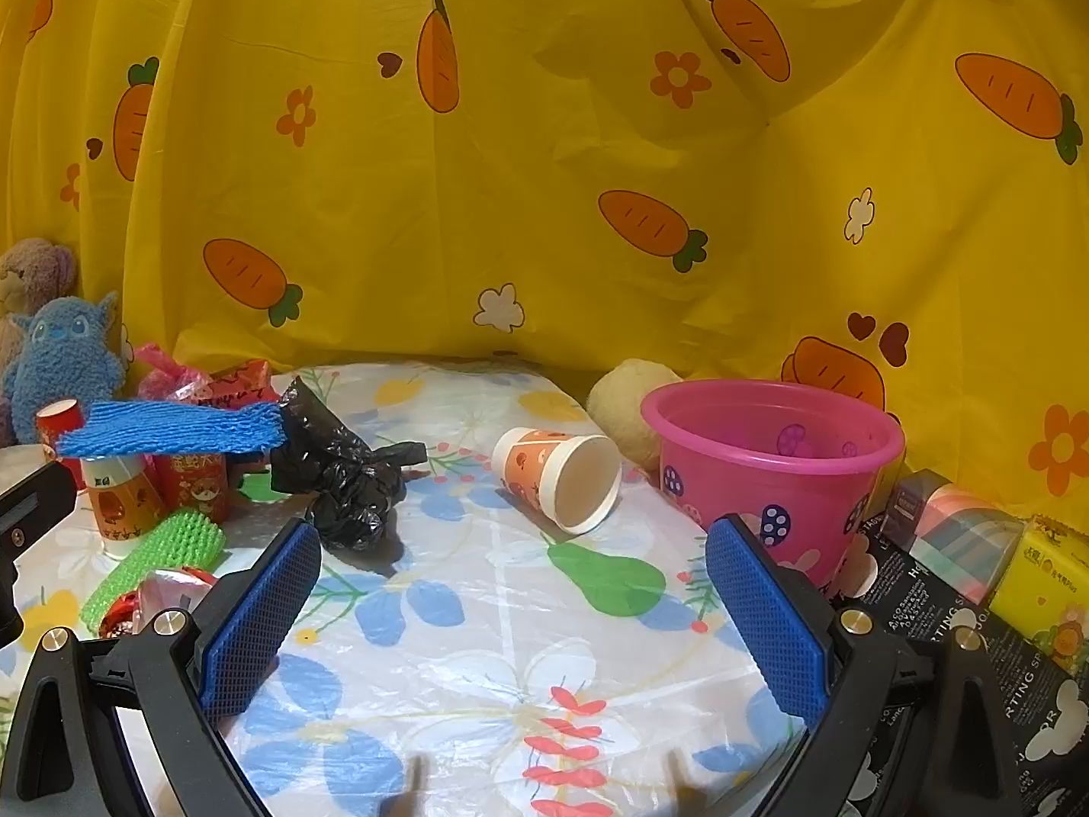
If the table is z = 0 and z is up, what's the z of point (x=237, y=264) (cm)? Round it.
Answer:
It's 17 centimetres up.
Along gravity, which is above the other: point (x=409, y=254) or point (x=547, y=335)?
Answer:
It's point (x=409, y=254).
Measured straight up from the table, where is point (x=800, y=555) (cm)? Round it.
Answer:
It's 0 centimetres up.
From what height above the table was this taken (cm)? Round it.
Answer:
The camera is at 21 centimetres.
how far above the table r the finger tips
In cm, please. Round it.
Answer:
The drop is 13 centimetres.
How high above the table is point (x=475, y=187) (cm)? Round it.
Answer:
It's 25 centimetres up.
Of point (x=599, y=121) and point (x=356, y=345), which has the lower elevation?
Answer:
Point (x=356, y=345) is lower.
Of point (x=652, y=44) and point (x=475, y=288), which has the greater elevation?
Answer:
Point (x=652, y=44) is higher.
